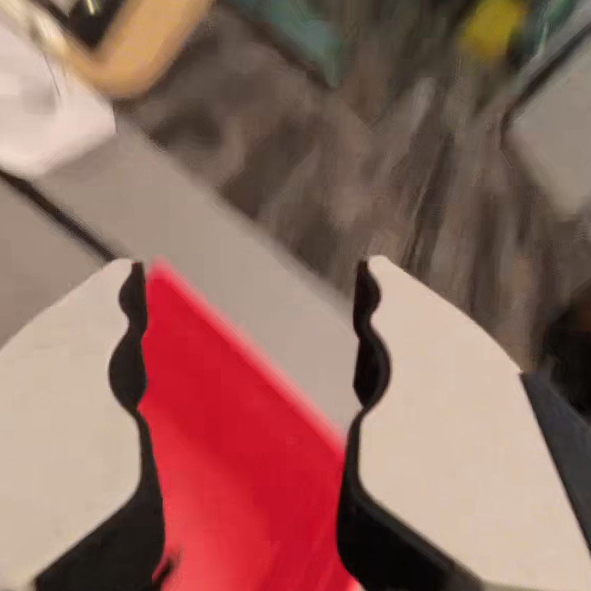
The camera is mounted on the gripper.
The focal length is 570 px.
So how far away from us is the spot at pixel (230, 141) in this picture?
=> Estimated at 2.14 m.
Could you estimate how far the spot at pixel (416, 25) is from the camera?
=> The spot at pixel (416, 25) sits about 4.93 m away.
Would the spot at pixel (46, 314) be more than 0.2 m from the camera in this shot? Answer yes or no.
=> No.
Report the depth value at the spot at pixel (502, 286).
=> The spot at pixel (502, 286) sits about 2.74 m away.
